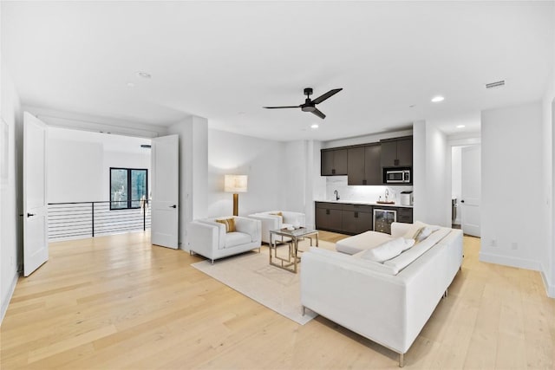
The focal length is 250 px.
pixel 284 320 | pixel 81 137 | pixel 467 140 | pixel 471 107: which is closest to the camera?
pixel 284 320

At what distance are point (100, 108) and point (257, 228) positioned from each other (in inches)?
134

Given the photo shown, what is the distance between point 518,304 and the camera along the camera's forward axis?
110 inches

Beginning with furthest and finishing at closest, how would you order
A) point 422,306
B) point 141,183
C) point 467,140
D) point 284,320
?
point 141,183 > point 467,140 > point 284,320 > point 422,306

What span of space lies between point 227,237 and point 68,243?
3.78m

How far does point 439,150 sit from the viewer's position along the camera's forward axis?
5.57 meters

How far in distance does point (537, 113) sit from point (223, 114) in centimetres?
501

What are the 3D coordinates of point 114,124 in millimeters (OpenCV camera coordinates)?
(-3185, -1183, 4906)

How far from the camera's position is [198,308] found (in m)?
2.72

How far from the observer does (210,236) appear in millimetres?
4121

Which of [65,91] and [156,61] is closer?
[156,61]

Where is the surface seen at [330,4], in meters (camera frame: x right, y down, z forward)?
(0.37, -1.26, 1.76)

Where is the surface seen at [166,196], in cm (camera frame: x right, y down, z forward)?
(-230, 23, 523)

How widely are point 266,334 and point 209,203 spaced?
391 centimetres

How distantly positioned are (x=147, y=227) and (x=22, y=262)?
12.8 feet

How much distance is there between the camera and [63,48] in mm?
2389

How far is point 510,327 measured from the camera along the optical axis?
2.34m

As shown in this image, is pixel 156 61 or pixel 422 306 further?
pixel 156 61

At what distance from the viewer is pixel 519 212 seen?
3.99 metres

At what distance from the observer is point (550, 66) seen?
2.67 meters

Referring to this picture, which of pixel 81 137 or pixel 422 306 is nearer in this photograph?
pixel 422 306

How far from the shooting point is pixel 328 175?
23.9 ft

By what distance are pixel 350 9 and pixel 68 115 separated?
5.02 meters
